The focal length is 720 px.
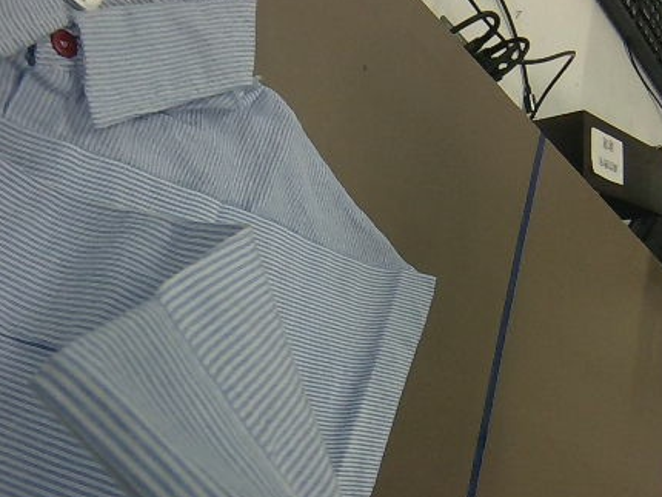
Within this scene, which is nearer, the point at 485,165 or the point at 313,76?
the point at 313,76

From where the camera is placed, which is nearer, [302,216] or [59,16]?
[59,16]

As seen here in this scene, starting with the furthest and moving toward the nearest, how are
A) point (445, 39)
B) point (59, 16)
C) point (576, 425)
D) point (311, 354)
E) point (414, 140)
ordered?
1. point (576, 425)
2. point (445, 39)
3. point (414, 140)
4. point (311, 354)
5. point (59, 16)

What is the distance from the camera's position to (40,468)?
0.26 meters

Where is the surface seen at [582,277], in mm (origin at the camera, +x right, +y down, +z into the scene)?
(231, 28, 677)

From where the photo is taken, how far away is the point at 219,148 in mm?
377

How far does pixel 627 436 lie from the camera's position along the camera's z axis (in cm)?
72.9

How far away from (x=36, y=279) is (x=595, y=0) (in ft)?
2.95

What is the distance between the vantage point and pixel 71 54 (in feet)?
1.03

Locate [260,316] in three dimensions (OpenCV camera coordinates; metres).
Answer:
(-0.020, 0.019, 0.199)

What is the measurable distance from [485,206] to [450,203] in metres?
0.05

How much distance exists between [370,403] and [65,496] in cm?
20.8

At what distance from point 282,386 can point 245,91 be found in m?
0.23

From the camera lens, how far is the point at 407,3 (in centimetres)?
50.6

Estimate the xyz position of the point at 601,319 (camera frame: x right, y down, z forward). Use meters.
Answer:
(0.257, 0.068, 0.699)

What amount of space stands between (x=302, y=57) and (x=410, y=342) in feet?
0.61

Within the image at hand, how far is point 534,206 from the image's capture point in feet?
2.02

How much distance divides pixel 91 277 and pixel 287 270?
12.0cm

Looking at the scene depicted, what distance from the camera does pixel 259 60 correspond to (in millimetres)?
404

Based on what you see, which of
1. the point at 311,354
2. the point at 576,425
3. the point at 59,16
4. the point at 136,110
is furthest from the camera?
the point at 576,425

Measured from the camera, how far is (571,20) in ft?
3.05

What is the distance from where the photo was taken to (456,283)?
0.53 meters

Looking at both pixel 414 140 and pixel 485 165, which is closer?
pixel 414 140
